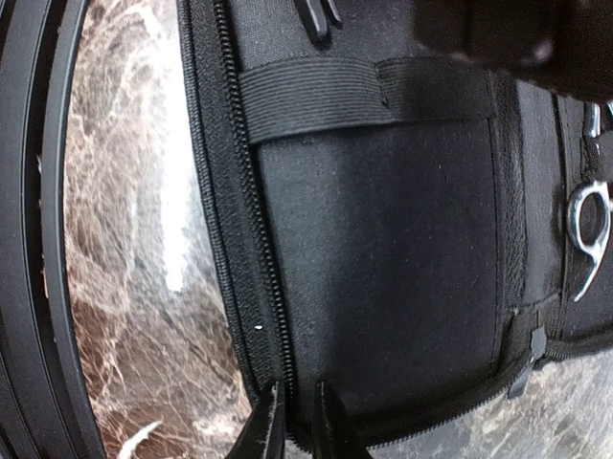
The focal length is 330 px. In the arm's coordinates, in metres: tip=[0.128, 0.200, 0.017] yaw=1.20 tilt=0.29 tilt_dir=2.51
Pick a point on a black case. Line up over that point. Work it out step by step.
Black case: at (388, 182)
Going straight down, the gripper lands at: (296, 380)
Gap right in the picture ≈ 0.025 m
Gap up in the picture ≈ 0.065 m
Picture right, in the arm's axes = (cos(yaw), sin(yaw)) = (cos(1.20), sin(1.20)) = (0.362, 0.932)
Picture up, in the arm's axes = (-sin(yaw), cos(yaw)) = (-0.932, 0.362)
Move = gap right · picture right + gap up · picture up = 0.025 · (0.362, 0.932) + 0.065 · (-0.932, 0.362) = (-0.052, 0.047) m
Goal = tip + move = (0.128, 0.200) + (-0.052, 0.047) = (0.076, 0.247) m
Distance to move = √((-0.052)² + 0.047²) = 0.070 m
Lined up to begin with (within 0.02 m)? 0.070 ≥ 0.02, so no
